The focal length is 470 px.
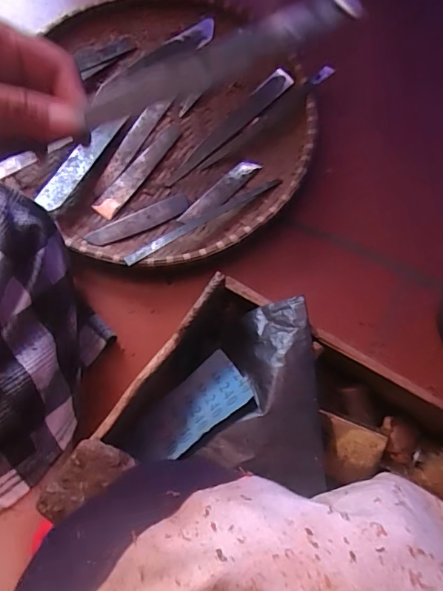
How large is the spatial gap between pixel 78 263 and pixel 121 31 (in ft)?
0.896

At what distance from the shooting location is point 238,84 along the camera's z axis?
527 millimetres

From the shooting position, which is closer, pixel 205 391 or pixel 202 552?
pixel 202 552

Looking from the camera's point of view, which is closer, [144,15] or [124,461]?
[124,461]

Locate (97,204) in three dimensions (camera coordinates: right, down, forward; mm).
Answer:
(-130, -95, 496)

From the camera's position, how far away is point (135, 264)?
1.508ft

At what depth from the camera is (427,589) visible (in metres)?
0.226

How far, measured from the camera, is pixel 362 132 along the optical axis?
1.837ft

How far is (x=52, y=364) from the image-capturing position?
0.365 meters

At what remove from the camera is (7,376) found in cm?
33.9

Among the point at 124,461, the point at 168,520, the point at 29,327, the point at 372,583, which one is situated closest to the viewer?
the point at 372,583

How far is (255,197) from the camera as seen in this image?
1.639 ft

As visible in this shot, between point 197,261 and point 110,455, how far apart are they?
0.683 ft

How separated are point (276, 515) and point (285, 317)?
0.163 meters

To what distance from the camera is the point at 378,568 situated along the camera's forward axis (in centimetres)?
22.9

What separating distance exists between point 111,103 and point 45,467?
268 mm

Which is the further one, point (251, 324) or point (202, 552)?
point (251, 324)

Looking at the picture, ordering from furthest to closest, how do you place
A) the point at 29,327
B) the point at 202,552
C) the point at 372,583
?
the point at 29,327 > the point at 202,552 > the point at 372,583

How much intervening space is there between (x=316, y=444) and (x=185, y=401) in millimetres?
109

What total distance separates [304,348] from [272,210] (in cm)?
16.5

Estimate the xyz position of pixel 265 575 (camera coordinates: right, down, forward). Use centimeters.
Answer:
(2.2, 13.7, 23.1)

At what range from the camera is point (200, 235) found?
488 mm

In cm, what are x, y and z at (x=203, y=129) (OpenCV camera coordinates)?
(-2.0, -18.3, 52.1)
